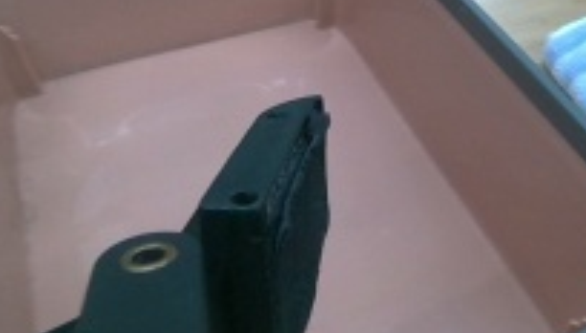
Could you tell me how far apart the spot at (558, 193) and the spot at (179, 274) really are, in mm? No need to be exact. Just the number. 172
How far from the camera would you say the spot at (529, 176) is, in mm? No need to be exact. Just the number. 220
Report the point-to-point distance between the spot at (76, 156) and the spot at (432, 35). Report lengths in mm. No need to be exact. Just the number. 171
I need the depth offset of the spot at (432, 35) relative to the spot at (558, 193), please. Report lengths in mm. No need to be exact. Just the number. 55
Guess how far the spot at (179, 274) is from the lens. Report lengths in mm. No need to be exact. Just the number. 69
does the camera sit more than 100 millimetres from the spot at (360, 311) Yes
